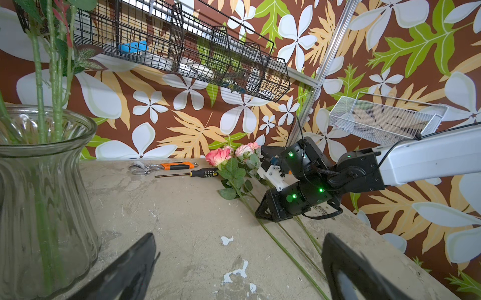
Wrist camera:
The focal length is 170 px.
I need the approach-axis distance from the fingertips to the vase. Give it in meters.
0.069m

Does reaching the vase mean moving the hand left or right?
Left

